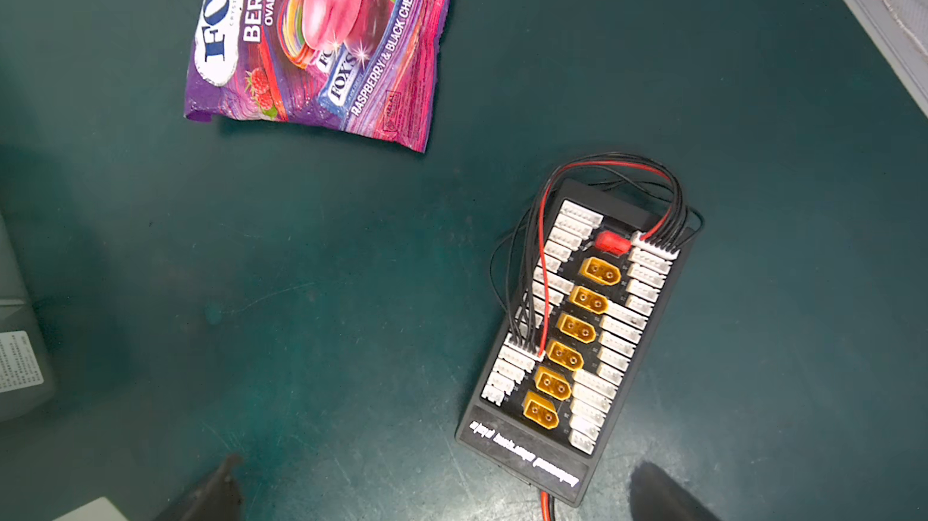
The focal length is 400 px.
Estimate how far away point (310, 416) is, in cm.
23.7
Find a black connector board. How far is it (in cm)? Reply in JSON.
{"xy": [544, 409], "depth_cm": 19.7}
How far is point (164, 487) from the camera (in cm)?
24.9
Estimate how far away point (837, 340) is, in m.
0.194
